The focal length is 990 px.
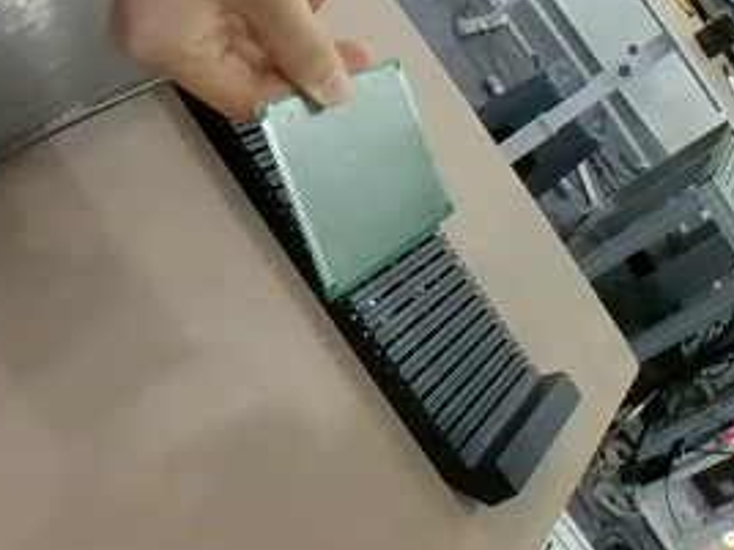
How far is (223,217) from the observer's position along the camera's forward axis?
69.8cm

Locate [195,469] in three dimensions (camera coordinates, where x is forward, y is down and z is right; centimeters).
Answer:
(57.0, 11.3, -10.1)

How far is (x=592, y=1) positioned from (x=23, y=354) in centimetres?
285.4

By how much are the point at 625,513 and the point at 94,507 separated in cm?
258.3

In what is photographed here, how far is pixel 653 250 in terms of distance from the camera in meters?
2.87

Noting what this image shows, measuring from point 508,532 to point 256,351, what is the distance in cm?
25.5

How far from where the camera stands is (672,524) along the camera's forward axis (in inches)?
114.89

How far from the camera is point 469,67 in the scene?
3.18 meters

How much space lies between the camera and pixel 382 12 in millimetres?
1035

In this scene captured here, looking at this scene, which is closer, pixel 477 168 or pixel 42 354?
pixel 42 354

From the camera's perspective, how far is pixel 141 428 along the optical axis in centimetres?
55.6

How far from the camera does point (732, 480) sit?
2.82 meters

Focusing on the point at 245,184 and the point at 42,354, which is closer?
the point at 42,354

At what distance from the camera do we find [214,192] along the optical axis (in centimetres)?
70.5

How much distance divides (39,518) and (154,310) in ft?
0.55

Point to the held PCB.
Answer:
[357,176]

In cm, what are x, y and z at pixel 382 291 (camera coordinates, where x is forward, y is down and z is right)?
(76.2, 1.2, 1.1)

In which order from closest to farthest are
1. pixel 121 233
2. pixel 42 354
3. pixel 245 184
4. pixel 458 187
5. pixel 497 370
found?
pixel 42 354
pixel 121 233
pixel 245 184
pixel 497 370
pixel 458 187
